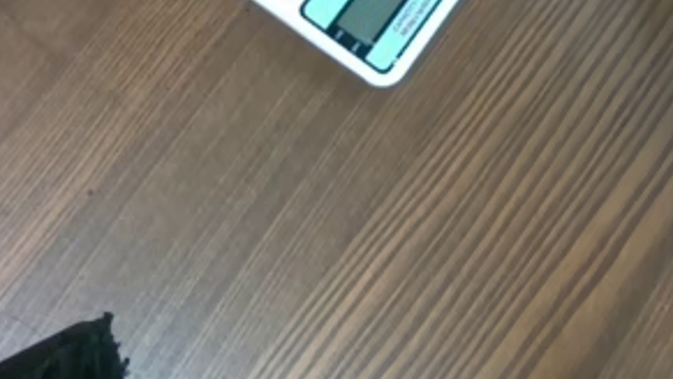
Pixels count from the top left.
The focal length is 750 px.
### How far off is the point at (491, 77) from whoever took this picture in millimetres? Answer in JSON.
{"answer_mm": 394}

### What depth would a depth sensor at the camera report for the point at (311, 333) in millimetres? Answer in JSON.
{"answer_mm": 398}

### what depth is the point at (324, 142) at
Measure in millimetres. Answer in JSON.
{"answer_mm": 399}

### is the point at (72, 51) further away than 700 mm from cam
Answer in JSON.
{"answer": false}

